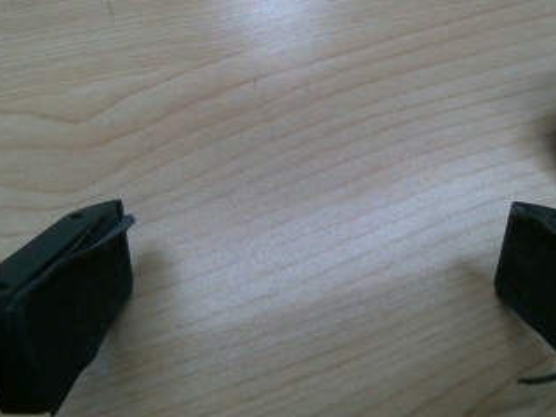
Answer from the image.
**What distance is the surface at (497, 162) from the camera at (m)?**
Looks like 0.111 m.

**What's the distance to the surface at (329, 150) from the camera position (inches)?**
4.4 in, roughly.

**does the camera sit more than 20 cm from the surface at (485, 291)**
nope

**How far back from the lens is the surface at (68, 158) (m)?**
0.111 m.

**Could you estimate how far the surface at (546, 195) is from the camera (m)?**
0.107 m from the camera.

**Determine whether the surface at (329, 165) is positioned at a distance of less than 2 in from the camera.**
nope

